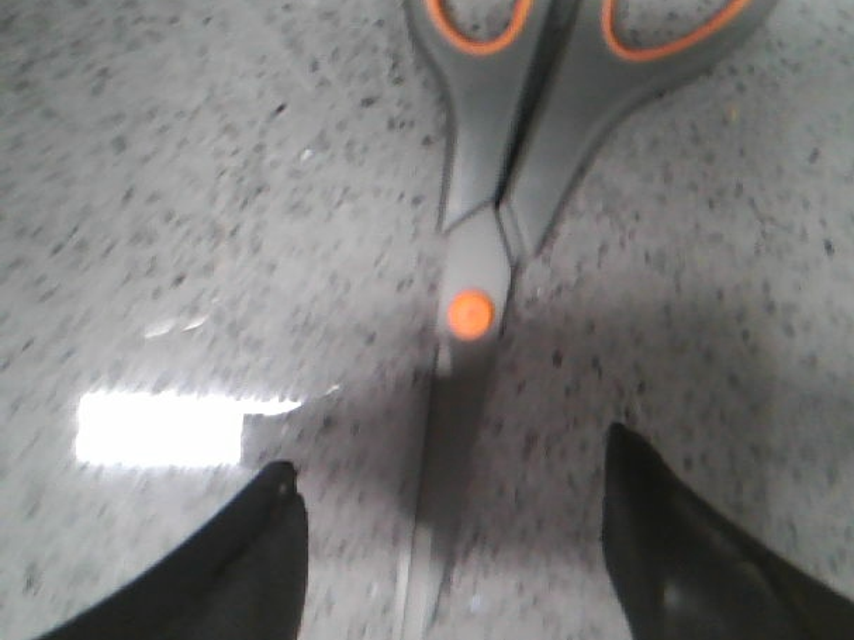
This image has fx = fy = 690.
fingertips to the scissors	0.09 metres
